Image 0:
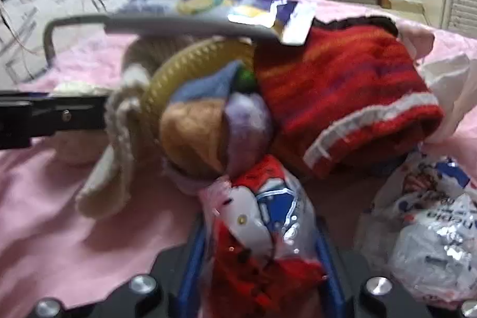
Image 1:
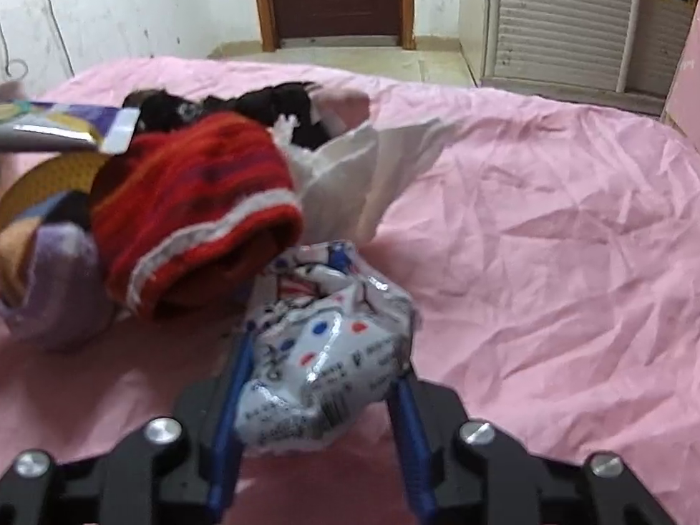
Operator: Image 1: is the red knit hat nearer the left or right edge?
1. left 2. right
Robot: 1
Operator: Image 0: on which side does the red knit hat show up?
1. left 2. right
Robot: 2
